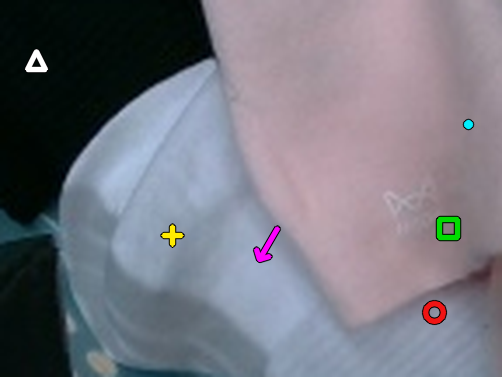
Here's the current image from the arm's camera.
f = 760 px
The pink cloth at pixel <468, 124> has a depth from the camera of 14 centimetres.
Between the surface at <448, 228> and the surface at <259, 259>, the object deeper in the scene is the surface at <259, 259>.
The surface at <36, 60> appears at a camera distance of 21 centimetres.
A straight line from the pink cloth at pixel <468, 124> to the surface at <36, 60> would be 12 centimetres long.
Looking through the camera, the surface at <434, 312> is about 17 centimetres away.
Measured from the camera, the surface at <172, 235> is 20 centimetres away.
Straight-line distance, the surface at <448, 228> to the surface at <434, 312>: 2 centimetres.
